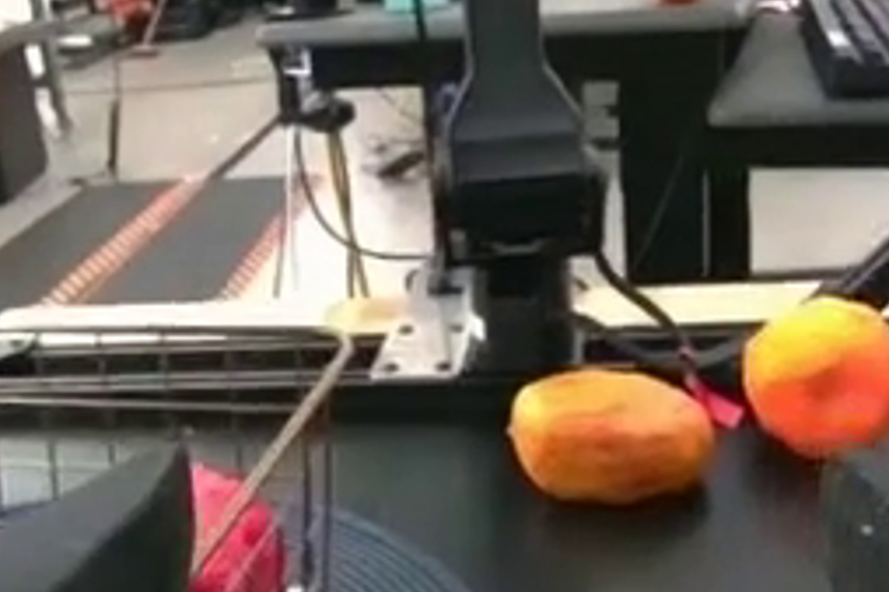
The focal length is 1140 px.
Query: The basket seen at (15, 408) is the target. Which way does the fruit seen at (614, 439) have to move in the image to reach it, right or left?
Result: left
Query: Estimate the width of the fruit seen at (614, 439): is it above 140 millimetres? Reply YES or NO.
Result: NO
